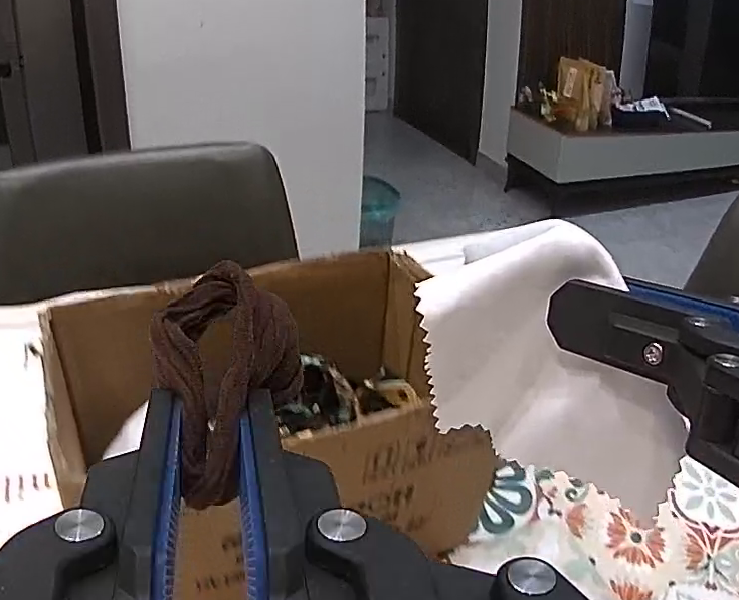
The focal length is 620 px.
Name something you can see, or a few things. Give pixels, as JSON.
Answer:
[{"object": "brown hair tie", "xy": [223, 347]}]

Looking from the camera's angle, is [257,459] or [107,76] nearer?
[257,459]

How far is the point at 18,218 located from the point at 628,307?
0.65 metres

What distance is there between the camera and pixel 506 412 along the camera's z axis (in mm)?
177

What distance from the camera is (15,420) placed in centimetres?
43.6

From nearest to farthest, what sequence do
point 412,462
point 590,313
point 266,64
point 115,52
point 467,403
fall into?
point 590,313 → point 467,403 → point 412,462 → point 115,52 → point 266,64

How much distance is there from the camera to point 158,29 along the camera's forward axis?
1202mm

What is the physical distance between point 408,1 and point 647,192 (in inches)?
67.35

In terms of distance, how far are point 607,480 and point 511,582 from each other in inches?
3.91

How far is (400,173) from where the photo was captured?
2912mm

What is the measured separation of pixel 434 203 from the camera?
8.641ft

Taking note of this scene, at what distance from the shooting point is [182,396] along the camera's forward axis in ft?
0.37

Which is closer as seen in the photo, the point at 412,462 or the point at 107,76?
the point at 412,462

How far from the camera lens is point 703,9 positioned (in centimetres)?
259.5

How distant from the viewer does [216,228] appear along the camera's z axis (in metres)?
0.69

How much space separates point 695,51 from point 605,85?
0.89 metres

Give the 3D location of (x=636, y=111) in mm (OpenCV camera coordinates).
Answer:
(1234, -786, 2493)

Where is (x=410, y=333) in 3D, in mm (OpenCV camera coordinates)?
(28, 22, 415)
